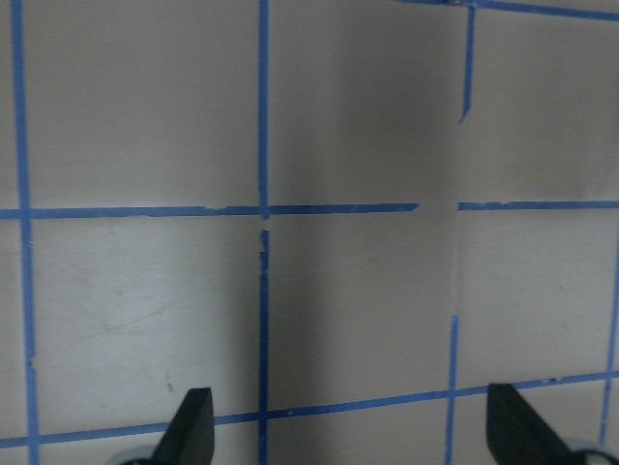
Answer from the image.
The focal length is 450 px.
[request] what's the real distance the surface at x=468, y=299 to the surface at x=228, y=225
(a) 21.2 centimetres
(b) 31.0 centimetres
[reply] b
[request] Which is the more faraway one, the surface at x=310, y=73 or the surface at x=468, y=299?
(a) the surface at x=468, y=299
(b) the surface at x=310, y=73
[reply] a
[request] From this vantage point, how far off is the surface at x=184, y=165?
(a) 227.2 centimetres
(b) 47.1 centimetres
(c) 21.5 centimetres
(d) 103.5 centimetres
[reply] b
